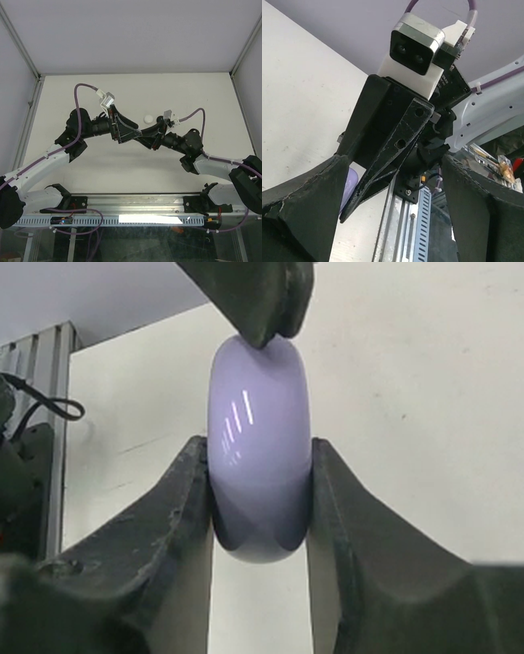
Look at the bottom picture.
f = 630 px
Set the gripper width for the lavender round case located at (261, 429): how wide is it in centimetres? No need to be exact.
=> 2 centimeters
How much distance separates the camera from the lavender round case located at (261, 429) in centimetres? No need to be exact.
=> 12 centimeters
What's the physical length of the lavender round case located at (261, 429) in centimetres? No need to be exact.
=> 4 centimeters
